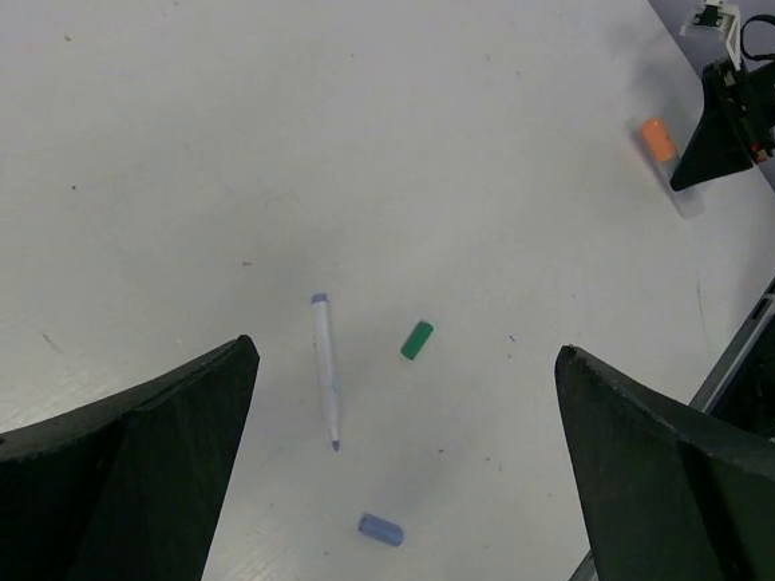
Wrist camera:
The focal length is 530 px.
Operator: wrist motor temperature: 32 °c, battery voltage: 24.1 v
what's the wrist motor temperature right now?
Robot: the wrist motor is at 32 °c.
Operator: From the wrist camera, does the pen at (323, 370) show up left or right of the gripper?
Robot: left
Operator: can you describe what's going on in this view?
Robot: a marker and a couple of loose caps are lying on a pale, slightly scuffed surface. two dark gripper fingers reach in from the bottom corners, and at the top right another black device sits by a clear object with an orange end.
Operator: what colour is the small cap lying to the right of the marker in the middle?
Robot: it's green.
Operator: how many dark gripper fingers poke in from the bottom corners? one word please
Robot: two
